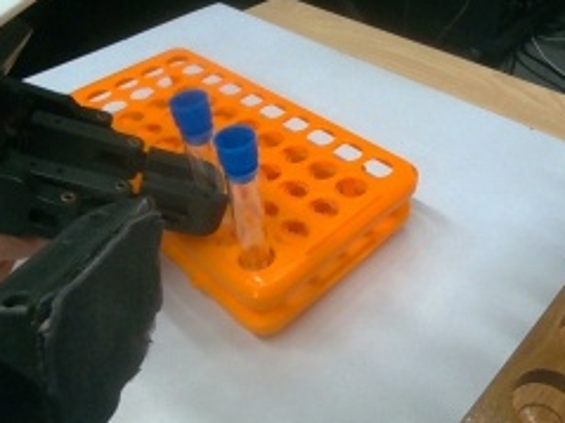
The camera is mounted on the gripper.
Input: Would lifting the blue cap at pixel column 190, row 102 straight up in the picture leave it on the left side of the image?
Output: yes
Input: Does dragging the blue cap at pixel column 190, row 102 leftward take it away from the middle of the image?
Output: yes
